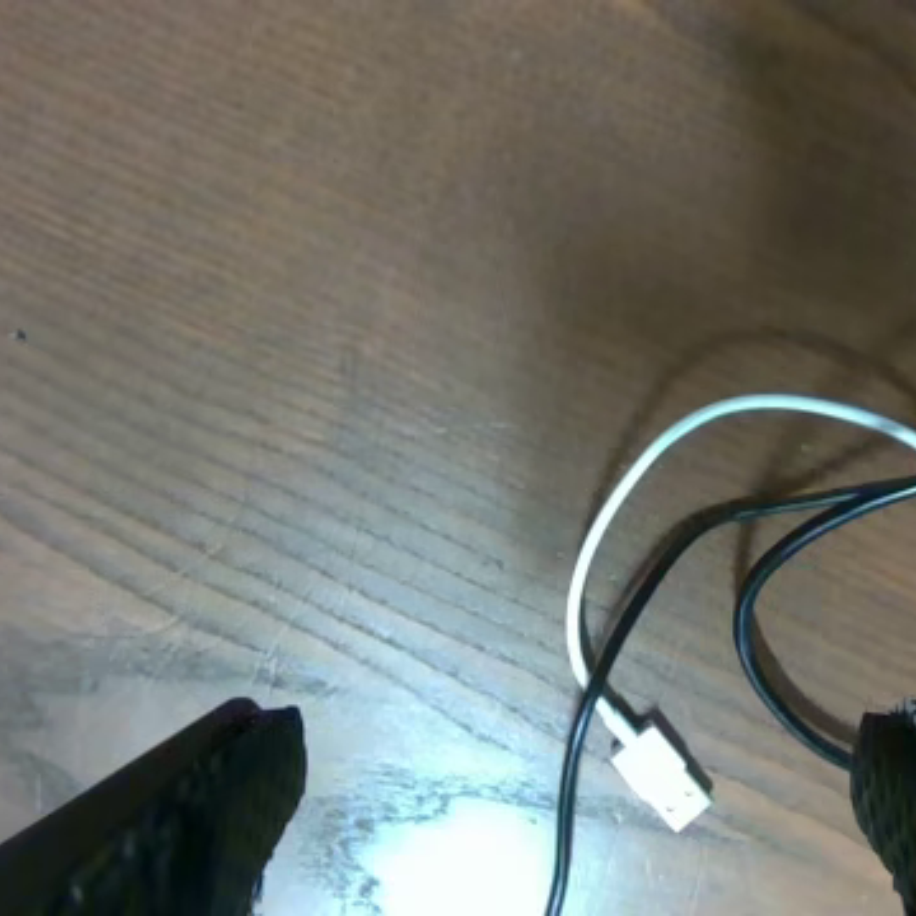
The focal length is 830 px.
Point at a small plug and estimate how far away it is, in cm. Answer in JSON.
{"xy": [647, 762], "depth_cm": 20.5}
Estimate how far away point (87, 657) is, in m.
0.201
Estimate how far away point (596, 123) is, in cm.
20.0
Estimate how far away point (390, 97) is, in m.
0.198
